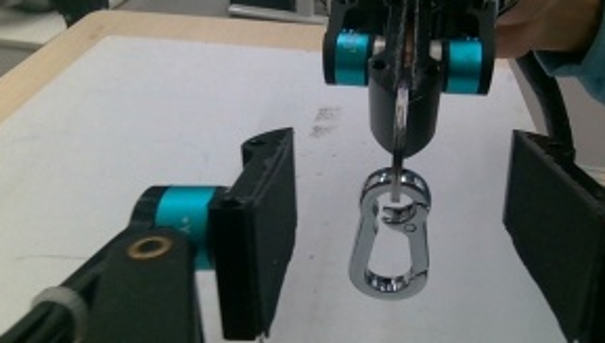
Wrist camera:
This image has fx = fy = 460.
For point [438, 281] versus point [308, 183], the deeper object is point [308, 183].
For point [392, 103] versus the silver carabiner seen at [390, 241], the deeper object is the silver carabiner seen at [390, 241].
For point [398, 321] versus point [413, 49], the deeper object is point [398, 321].
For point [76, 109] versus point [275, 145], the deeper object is point [76, 109].
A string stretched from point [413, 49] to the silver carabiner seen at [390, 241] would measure 23 cm.
